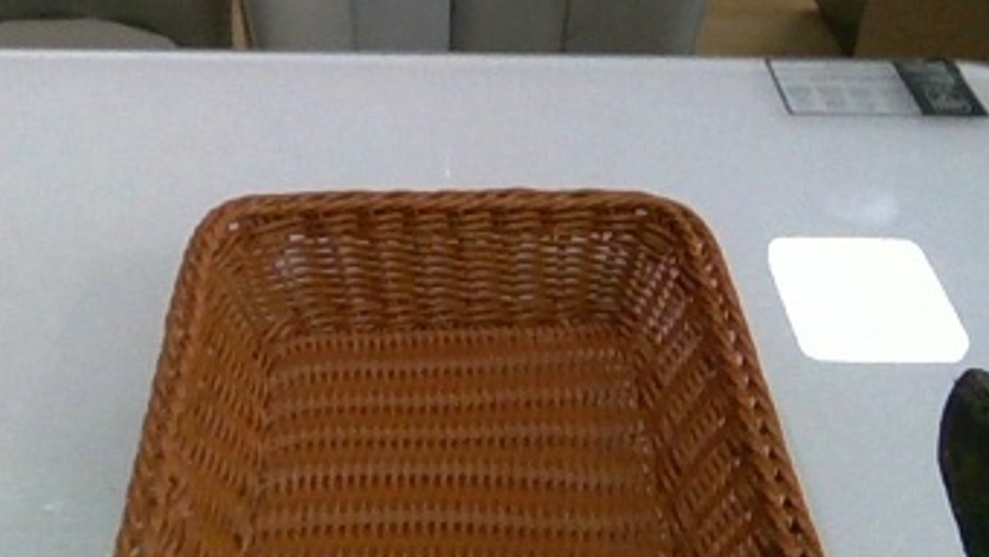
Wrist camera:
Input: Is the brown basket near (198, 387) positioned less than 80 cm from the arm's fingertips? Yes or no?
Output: yes
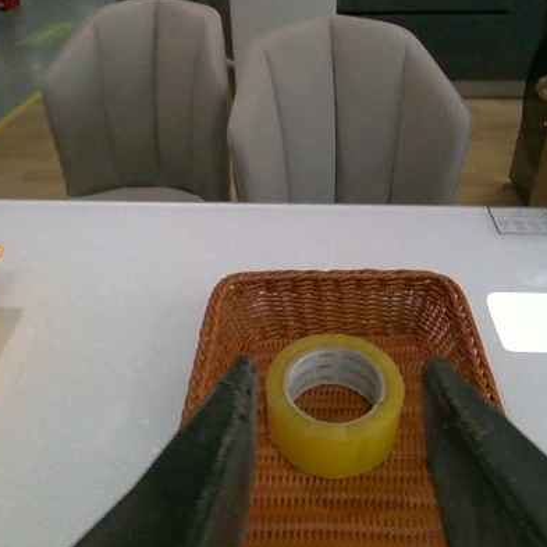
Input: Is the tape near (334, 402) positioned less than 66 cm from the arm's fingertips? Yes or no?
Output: yes
